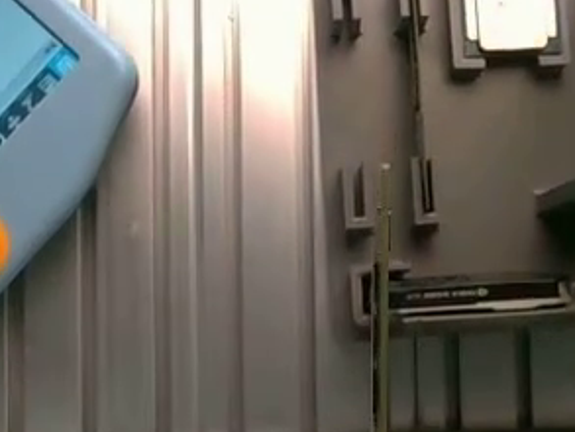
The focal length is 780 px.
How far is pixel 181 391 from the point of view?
1.373 ft

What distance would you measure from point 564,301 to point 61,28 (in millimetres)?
280

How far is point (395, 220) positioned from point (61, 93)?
18.3cm

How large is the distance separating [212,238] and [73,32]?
0.415ft

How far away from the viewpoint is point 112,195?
1.428 ft

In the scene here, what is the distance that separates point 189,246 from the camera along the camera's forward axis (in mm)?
430

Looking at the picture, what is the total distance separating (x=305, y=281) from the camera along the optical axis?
1.394ft

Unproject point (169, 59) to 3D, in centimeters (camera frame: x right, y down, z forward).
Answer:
(-6.5, -8.6, 44.5)

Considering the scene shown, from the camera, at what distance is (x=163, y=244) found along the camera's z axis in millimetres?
431

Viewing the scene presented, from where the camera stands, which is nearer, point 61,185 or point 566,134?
point 61,185

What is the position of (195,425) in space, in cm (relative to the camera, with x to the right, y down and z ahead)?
(-5.0, 11.3, 41.6)

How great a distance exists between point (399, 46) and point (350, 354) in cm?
17.2

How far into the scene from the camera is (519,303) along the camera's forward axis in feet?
1.119

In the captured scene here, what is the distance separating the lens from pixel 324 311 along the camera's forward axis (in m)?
0.422

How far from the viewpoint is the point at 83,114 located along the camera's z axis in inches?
15.77

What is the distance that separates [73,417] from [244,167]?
0.164m

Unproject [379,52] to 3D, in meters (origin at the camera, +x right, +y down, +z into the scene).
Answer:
(0.051, -0.090, 0.432)

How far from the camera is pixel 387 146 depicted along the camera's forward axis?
424 millimetres

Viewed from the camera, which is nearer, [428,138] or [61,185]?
[61,185]

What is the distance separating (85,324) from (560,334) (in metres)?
0.263
